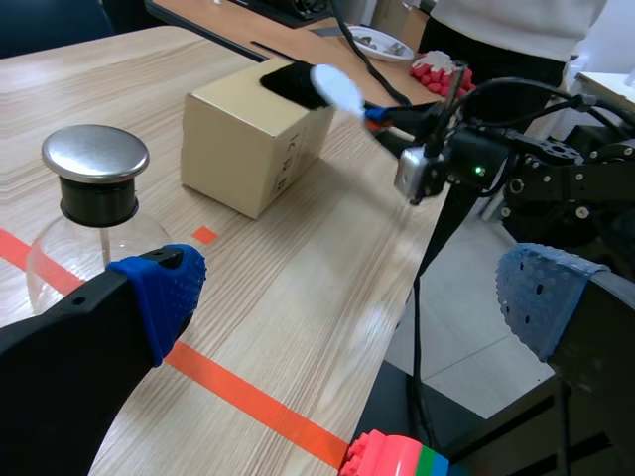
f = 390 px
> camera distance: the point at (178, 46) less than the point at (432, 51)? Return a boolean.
True
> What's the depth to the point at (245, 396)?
Approx. 11.3 in
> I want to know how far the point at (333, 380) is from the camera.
Approx. 12.4 in
